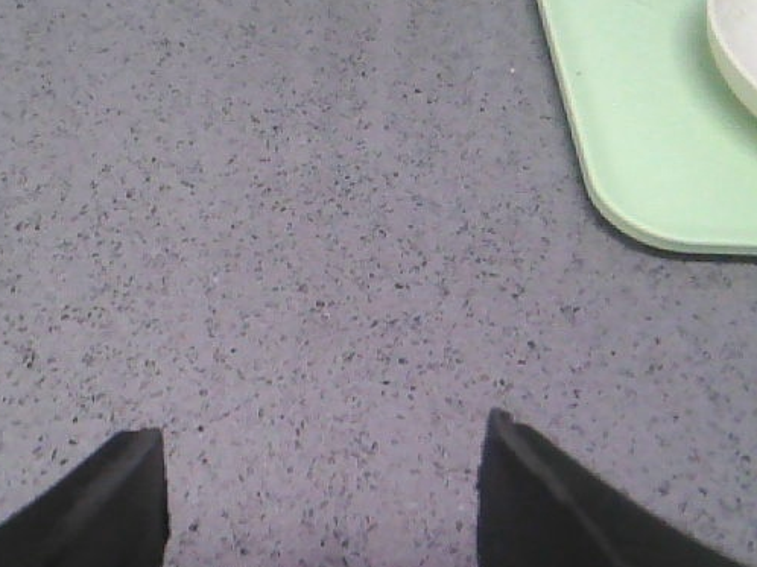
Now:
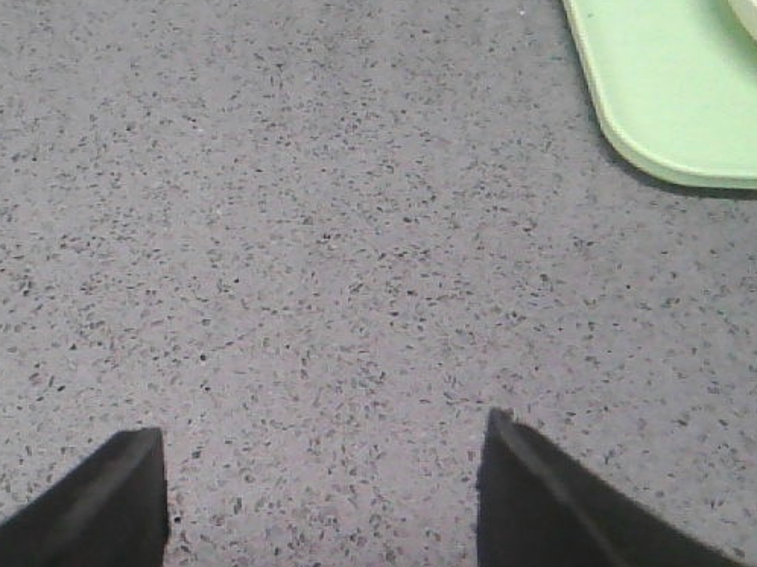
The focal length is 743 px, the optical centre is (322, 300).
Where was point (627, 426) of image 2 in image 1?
hidden
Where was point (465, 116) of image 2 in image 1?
[456, 177]
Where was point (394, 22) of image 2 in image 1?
[387, 78]
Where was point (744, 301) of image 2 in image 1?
[725, 367]
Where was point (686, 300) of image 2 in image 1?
[669, 368]
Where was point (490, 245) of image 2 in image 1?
[479, 312]
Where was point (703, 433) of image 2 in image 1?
[682, 506]
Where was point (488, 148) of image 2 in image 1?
[478, 210]
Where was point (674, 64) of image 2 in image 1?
[661, 121]
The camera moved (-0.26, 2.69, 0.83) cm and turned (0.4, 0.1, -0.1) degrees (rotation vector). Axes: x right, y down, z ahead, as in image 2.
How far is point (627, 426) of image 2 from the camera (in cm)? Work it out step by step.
In image 1: hidden, so can't triangulate
Depth ≈ 23.3 cm
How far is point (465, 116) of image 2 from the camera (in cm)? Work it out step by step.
In image 1: (456, 177)
Lens distortion: small
With the camera's turn undone = (456, 177) rotated by (-0.4, -0.1, 0.1) degrees = (455, 183)
Shift in y = 183 - 116 = 67 px
Pixels from centre = 183 - 300 = -117 px
Depth = (focal length * move down - pixels from centre * move ahead) / shift = (743 * 2.69 - (-117) * 0.83) / 67 = (1998.67 - (-97.11)) / 67 = 2095.78 / 67 = 31.3 cm
